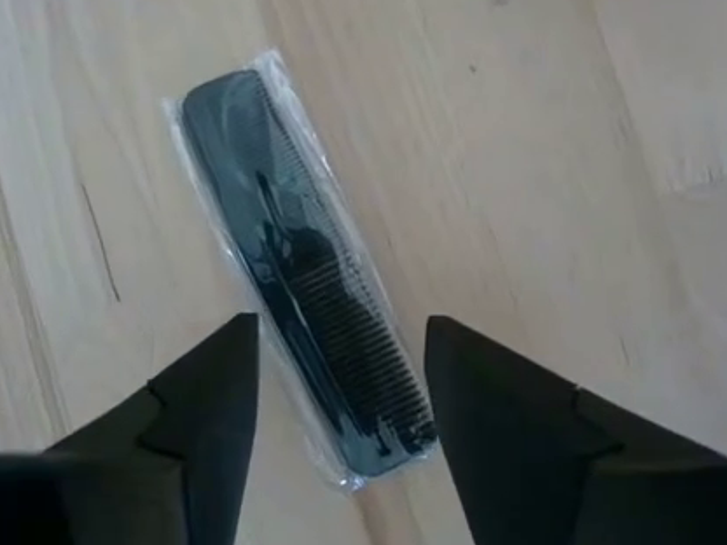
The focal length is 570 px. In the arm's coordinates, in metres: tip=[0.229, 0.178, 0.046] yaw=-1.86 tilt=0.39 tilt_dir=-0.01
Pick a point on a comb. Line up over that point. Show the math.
Comb: at (299, 261)
Where the gripper would land: (353, 308)
Gap right in the image ≈ -0.016 m
Gap up in the image ≈ 0.014 m
Image right, in the arm's axes = (cos(yaw), sin(yaw)) = (cos(-1.86), sin(-1.86)) = (-0.285, -0.958)
Image up, in the arm's axes = (-sin(yaw), cos(yaw)) = (0.958, -0.285)
Move = gap right · image right + gap up · image up = -0.016 · (-0.285, -0.958) + 0.014 · (0.958, -0.285) = (0.018, 0.011) m
New position = tip + move = (0.229, 0.178) + (0.018, 0.011) = (0.247, 0.189) m
Distance to move = √(0.018² + 0.011²) = 0.021 m
Lined up already (within 0.02 m)? 0.021 ≥ 0.02, so no
